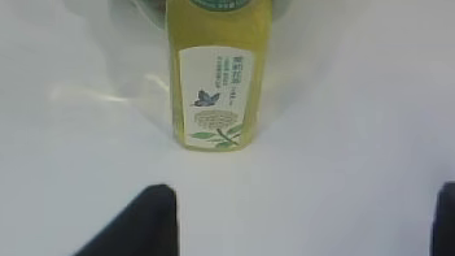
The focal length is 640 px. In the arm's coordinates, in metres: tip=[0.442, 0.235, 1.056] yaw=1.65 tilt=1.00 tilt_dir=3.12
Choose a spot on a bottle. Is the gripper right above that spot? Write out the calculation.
Bottle: at (218, 21)
Spot straight below the gripper: below the picture
Error right in the picture ≈ -0.021 m
Error up in the picture ≈ 0.176 m
Picture right, in the arm's axes = (cos(yaw), sin(yaw)) = (cos(1.65), sin(1.65)) = (-0.079, 0.997)
Picture up, in the arm's axes = (-sin(yaw), cos(yaw)) = (-0.997, -0.079)
Move = error right × picture right + error up × picture up = -0.021 × (-0.079, 0.997) + 0.176 × (-0.997, -0.079) = (-0.174, -0.035) m
Target = tip + move = (0.442, 0.235) + (-0.174, -0.035) = (0.268, 0.200) m
Distance to move = √((-0.174)² + (-0.035)²) = 0.177 m
Lined up (within 0.02 m)? 0.177 ≥ 0.02, so no
